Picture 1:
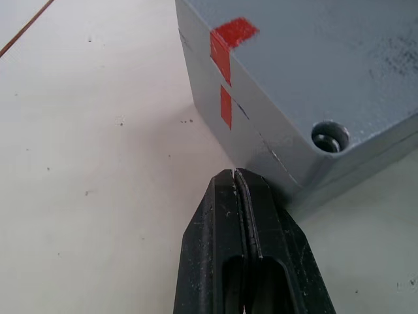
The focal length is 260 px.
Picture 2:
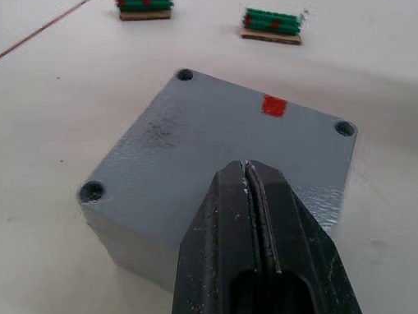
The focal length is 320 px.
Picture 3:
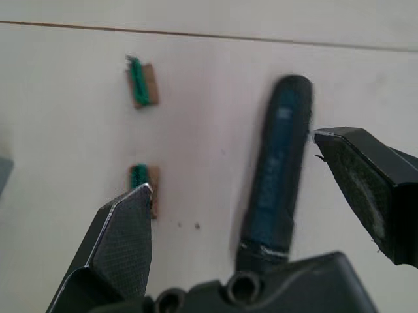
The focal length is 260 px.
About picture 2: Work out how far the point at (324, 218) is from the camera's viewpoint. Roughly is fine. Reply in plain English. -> About 10 centimetres.
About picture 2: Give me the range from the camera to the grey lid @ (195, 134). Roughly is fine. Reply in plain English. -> It's about 12 centimetres away.
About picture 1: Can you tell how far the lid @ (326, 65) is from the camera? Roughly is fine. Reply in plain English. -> Close to 6 centimetres.
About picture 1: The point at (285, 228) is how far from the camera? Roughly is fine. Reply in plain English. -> The point at (285, 228) sits about 7 centimetres away.
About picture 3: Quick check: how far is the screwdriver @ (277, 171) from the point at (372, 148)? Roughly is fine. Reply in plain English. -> Straight line: 12 centimetres.
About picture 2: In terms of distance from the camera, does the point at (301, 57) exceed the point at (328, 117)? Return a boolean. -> True
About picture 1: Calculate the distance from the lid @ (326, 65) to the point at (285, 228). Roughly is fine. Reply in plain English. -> It comes to 4 centimetres.
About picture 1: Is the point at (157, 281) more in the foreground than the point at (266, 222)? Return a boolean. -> False
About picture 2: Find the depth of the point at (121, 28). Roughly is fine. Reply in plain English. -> It's 26 centimetres away.
